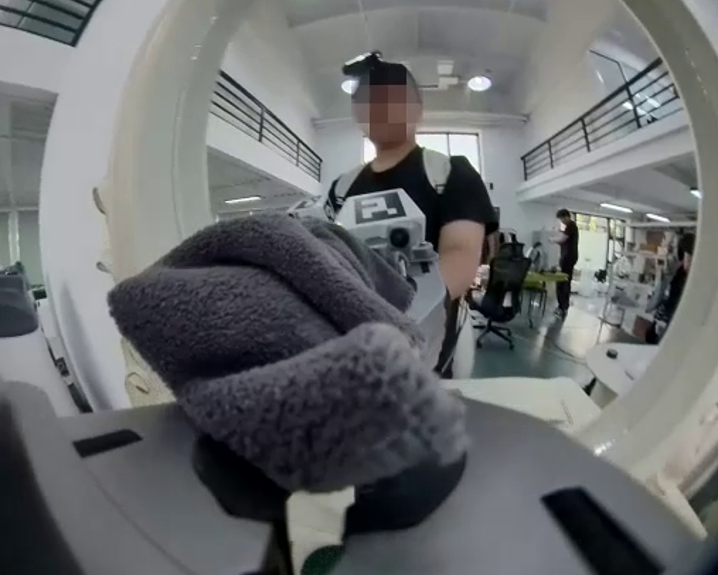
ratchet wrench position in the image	Not visible
the spot at <364, 187> depth estimate	55.3 cm
